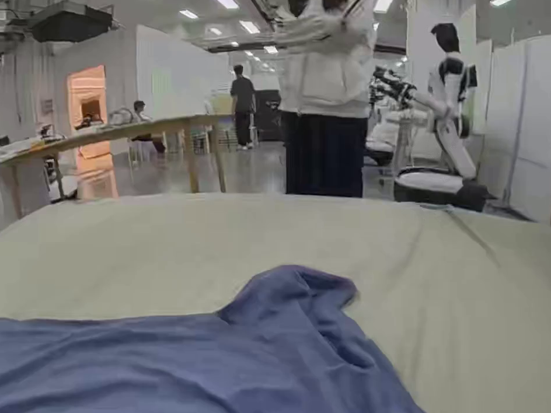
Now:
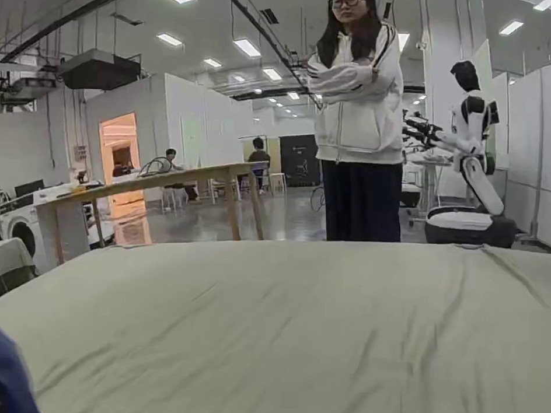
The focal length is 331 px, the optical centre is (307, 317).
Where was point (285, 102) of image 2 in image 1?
[262, 56]
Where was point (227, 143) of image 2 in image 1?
[197, 94]
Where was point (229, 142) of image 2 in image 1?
[199, 93]
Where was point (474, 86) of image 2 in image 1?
[454, 48]
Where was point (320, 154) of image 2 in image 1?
[283, 106]
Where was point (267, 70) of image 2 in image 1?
[244, 23]
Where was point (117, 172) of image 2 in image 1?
[83, 125]
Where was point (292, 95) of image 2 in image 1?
[270, 49]
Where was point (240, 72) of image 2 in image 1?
[216, 24]
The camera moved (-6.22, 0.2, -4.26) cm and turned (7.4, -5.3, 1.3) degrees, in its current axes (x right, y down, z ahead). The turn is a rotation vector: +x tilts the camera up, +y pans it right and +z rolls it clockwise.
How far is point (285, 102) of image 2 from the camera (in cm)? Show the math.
Same point in image 1: (262, 56)
Lens distortion: too large to triangulate
Depth ≈ 635.9 cm
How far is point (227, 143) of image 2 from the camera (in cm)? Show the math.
Same point in image 1: (197, 94)
Lens distortion: too large to triangulate
Depth ≈ 670.3 cm
